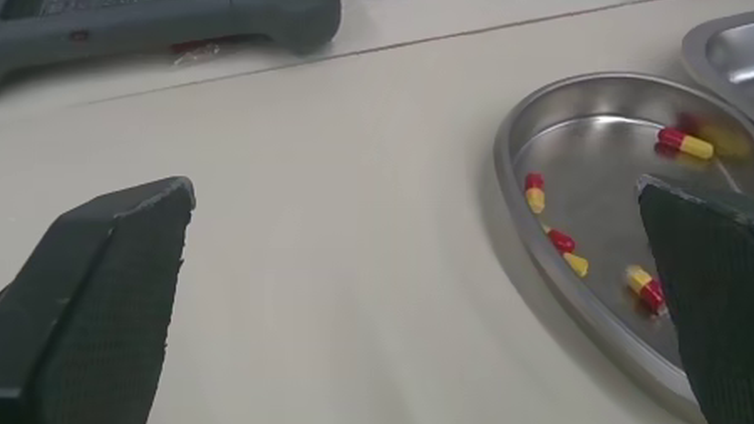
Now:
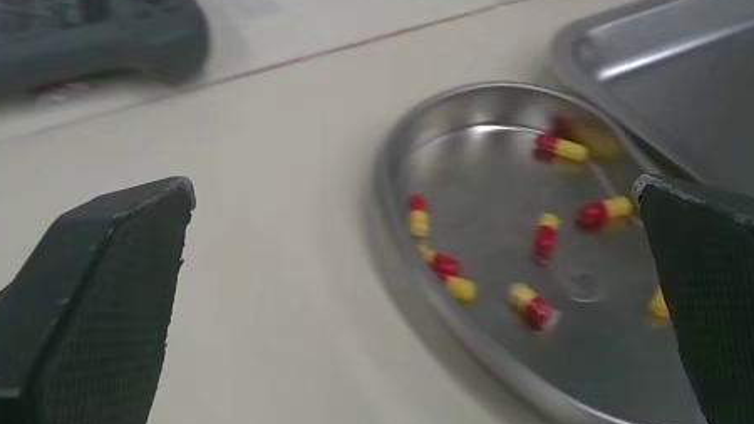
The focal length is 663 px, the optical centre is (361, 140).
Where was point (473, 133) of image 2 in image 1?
[595, 122]
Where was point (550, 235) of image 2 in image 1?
hidden
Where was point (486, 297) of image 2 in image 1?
[600, 276]
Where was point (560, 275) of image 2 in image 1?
hidden
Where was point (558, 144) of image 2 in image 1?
[683, 140]
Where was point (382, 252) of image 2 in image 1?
[498, 223]
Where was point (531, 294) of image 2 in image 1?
[648, 277]
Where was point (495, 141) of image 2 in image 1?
[616, 132]
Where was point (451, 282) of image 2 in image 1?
[566, 257]
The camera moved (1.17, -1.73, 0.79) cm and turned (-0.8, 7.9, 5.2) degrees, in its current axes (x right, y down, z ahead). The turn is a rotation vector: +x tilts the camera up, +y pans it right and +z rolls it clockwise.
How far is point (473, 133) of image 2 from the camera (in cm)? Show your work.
Match in image 1: (595, 122)
Lens distortion: small
With the camera's turn undone = (595, 122) rotated by (0.8, -7.9, -5.2) degrees = (494, 97)
Shift in y = 97 − 133 = -36 px
Pixels from centre = 97 − 140 = -43 px
Depth = (focal length × move down − pixels from centre × move ahead) / shift = (663 × (-1.73) − (-43) × 0.79) / (-36) = (-1146.99 − (-33.97)) / (-36) = -1113.02 / (-36) = 30.9 cm
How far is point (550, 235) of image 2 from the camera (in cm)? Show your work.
Match in image 1: hidden, so can't triangulate
Depth ≈ 25.3 cm
